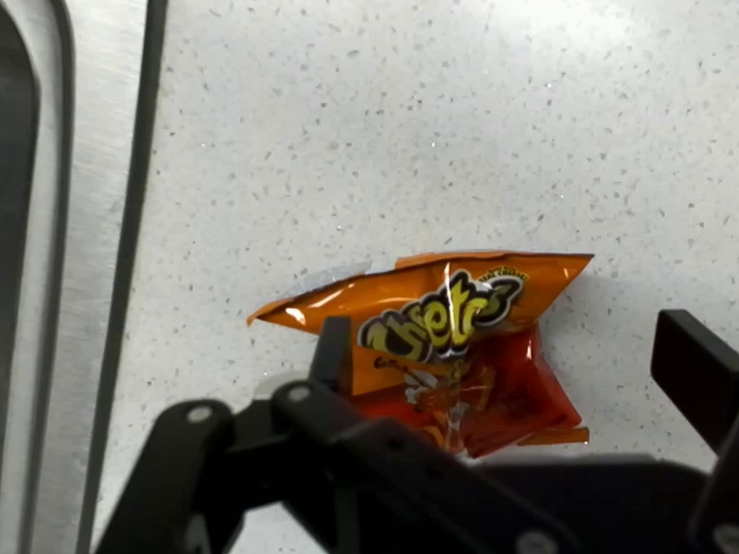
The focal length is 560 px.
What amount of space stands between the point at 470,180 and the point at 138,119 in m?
0.14

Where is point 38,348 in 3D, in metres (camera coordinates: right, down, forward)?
(-0.153, 0.033, 0.269)

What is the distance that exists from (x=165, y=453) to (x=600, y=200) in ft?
0.65

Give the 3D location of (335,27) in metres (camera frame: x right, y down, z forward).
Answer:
(-0.013, -0.098, 0.221)

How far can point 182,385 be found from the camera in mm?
268

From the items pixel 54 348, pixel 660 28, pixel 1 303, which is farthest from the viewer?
pixel 1 303

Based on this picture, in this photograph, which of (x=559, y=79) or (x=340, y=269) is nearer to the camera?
(x=559, y=79)

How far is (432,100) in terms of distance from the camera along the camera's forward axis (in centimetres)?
22.5

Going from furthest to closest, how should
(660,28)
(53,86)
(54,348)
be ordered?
1. (54,348)
2. (53,86)
3. (660,28)

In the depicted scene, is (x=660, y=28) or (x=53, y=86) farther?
(x=53, y=86)

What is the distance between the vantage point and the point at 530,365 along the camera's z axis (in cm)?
22.7

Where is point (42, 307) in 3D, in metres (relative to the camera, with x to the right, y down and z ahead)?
(-0.148, 0.014, 0.263)

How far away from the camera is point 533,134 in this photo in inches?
8.88

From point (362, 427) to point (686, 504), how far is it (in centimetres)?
5.1

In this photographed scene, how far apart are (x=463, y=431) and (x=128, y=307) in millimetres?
159

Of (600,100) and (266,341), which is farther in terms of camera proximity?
(266,341)

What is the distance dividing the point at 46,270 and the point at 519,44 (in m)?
0.23

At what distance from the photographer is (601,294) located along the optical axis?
0.790 feet

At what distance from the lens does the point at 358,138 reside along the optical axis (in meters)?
0.23

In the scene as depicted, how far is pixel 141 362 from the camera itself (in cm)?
26.6

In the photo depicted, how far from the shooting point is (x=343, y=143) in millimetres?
233

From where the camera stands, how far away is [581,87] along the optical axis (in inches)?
8.63

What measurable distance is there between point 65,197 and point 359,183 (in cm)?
12.6
